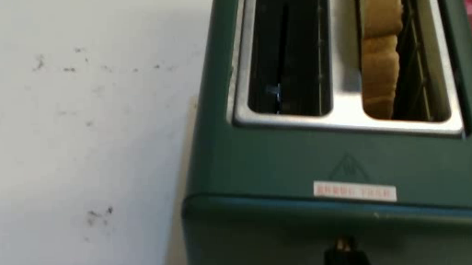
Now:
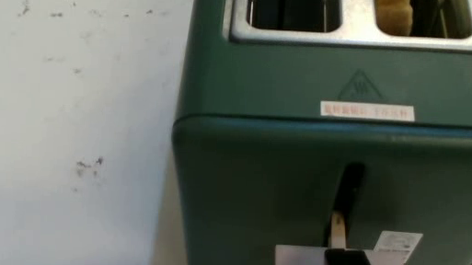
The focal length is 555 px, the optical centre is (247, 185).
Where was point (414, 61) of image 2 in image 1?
[397, 144]
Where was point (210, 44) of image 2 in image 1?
[215, 128]
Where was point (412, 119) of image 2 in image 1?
[394, 199]
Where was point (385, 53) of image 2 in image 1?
[371, 137]
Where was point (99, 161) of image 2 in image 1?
[110, 210]
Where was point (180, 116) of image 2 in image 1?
[189, 193]
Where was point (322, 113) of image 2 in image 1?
[315, 193]
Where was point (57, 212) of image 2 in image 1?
[69, 260]
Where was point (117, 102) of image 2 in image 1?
[126, 154]
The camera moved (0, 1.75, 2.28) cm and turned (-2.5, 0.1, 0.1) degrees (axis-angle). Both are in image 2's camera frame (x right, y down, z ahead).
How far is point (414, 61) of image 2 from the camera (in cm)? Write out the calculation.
In image 1: (397, 144)
Lens distortion: small
With the camera's turn undone = (397, 144) rotated by (2.5, -0.1, -0.1) degrees = (396, 119)
Parallax in y = 119 − 61 = 58 px
Pixels from centre = 119 − 185 = -66 px
Depth = (focal length × move down − pixels from centre × move ahead) / parallax = (555 × 1.75 − (-66) × 2.28) / 58 = (971.25 − (-150.48)) / 58 = 1121.73 / 58 = 19.3 cm
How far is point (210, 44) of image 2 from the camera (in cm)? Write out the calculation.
In image 1: (215, 128)
Lens distortion: small
With the camera's turn undone = (215, 128) rotated by (2.5, -0.1, -0.1) degrees = (214, 103)
Parallax in y = 103 − 44 = 59 px
Pixels from centre = 103 − 185 = -82 px
Depth = (focal length × move down − pixels from centre × move ahead) / parallax = (555 × 1.75 − (-82) × 2.28) / 59 = (971.25 − (-186.96)) / 59 = 1158.21 / 59 = 19.6 cm
